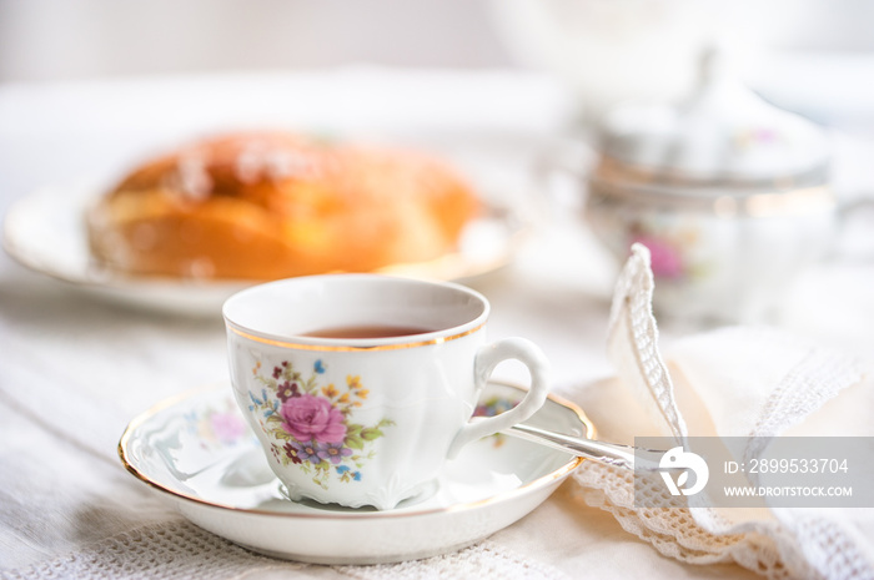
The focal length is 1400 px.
If I'm looking through this camera, how far away is the sugar bowl lid? Tell me briefly.
Answer:
Maybe 59.9 centimeters.
The braided brioche bread closer than the spot at (76, 192)? Return a boolean.
Answer:
True
What is the distance between the camera and the porcelain teacup? Tell me briefly.
Answer:
41.7 centimeters or so.
Compute the depth of the spoon handle at (591, 448) in camera coordinates. Tell me briefly.
Answer:
Estimated at 43.1 centimeters.
Range to the spot at (668, 296)? Tell me briefly.
Answer:
The camera is 62.1 centimeters from the spot at (668, 296).
Depth reading at the spot at (711, 293)? Tell me briefly.
Answer:
The depth is 61.4 centimeters.
How far into the scene is the spot at (513, 212), counting from the camera? Tell me briefly.
Answer:
Maybe 77.3 centimeters.
